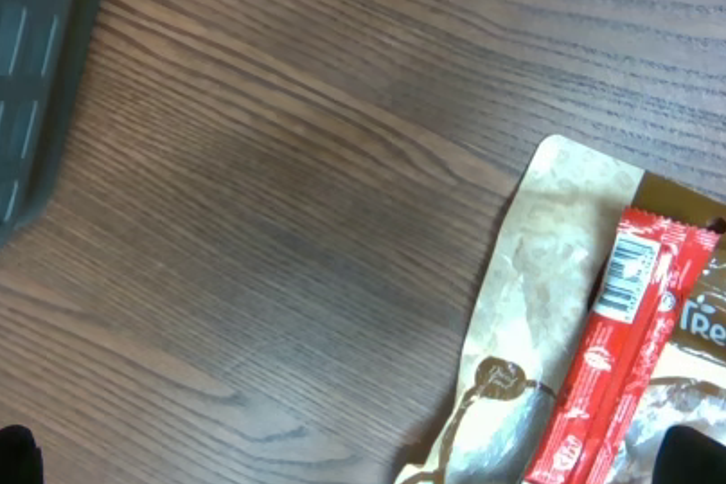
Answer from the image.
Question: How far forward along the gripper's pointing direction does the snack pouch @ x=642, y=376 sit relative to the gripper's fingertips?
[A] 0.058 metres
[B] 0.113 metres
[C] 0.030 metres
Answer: B

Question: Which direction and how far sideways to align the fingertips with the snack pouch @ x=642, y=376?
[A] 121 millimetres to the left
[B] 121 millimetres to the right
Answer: B

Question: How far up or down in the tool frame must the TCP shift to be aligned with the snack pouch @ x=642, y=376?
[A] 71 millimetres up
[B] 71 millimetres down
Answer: B

